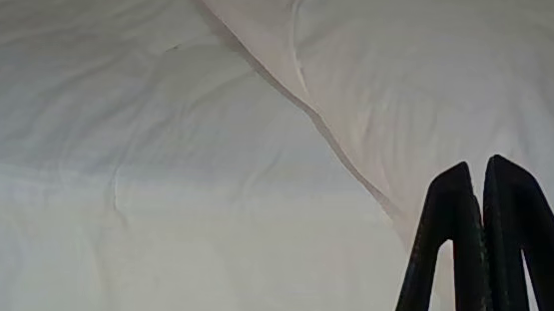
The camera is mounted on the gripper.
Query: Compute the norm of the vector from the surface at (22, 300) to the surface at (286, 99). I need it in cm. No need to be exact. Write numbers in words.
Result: Thirty-two centimetres.
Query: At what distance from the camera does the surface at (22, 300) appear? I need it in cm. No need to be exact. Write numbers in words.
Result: Sixty-six centimetres.
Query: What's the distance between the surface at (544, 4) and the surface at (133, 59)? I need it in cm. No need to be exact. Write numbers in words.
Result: Thirty-six centimetres.
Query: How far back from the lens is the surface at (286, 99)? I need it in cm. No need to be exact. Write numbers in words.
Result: Fifty-three centimetres.
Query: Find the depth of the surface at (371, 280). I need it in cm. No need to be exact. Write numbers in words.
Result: Fifty centimetres.
